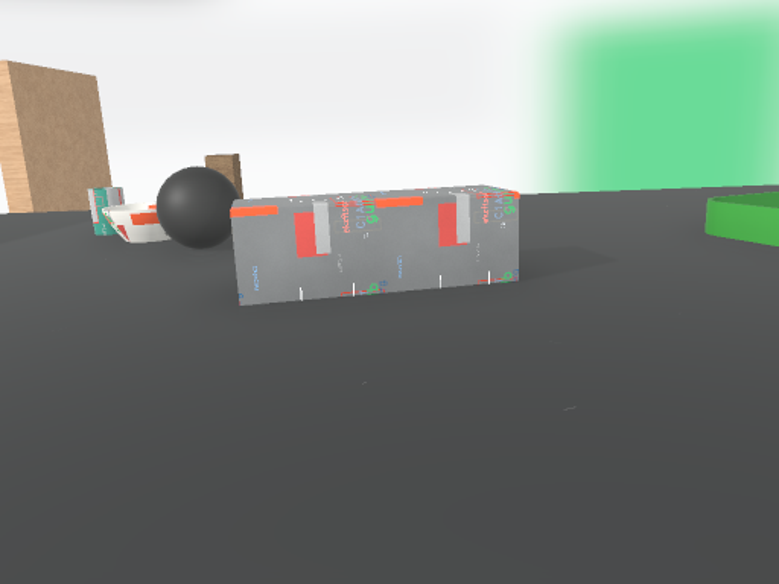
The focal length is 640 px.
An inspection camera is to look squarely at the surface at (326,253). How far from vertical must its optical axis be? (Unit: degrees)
90

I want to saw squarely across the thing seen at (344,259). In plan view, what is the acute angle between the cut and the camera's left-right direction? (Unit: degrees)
79

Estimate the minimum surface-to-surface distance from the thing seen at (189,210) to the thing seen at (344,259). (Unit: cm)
12.0

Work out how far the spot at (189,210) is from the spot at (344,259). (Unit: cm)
19.9

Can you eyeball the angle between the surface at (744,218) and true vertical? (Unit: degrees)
0

